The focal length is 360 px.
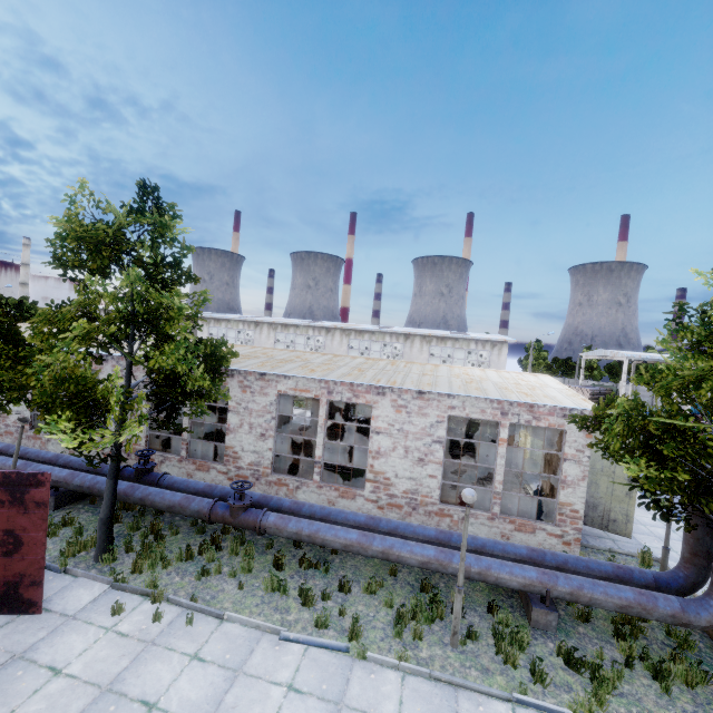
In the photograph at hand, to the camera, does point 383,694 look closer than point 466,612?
Yes

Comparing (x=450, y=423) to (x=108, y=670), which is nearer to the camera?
(x=108, y=670)

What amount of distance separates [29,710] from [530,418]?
12.9m

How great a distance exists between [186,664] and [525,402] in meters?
10.7

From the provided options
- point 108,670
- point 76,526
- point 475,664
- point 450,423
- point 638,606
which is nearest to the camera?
point 108,670

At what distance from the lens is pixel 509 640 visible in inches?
308

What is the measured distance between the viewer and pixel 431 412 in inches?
483

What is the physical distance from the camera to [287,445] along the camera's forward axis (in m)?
17.0

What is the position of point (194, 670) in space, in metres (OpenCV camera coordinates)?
(-3.04, 5.88, 6.69)

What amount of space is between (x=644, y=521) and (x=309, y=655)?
15.4 m

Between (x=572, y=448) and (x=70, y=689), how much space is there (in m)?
13.1

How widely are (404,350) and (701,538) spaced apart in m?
26.7

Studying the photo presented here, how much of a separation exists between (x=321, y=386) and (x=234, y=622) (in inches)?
285

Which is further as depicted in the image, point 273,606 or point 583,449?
point 583,449

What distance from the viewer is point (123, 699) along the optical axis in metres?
6.05

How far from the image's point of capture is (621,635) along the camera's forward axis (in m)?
8.27

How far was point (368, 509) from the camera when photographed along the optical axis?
504 inches

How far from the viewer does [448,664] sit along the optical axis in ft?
24.0

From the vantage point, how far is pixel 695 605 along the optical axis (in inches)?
311

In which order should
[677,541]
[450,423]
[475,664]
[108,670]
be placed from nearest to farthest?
1. [108,670]
2. [475,664]
3. [677,541]
4. [450,423]

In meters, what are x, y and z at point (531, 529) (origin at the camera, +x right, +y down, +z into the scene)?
(5.70, 5.63, 11.59)

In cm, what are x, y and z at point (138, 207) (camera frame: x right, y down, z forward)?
(-527, -360, 863)

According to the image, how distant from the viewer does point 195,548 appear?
10.0 metres
